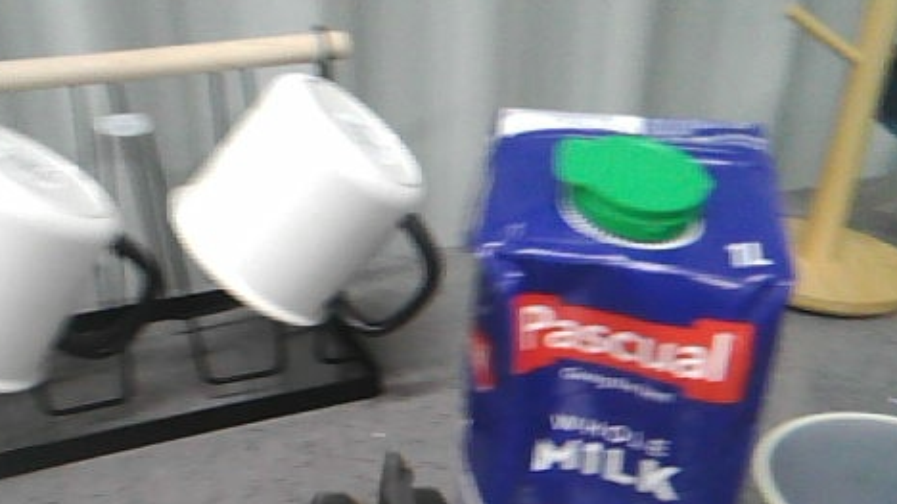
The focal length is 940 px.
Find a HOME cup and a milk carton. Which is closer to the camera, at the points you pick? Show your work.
HOME cup: at (307, 184), depth ≈ 41.1 cm
Milk carton: at (635, 267), depth ≈ 21.3 cm
Compare the depths: 21.3 < 41.1
Closer to the camera: milk carton
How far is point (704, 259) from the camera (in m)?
0.215
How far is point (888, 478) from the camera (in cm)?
31.8
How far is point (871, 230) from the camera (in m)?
0.707
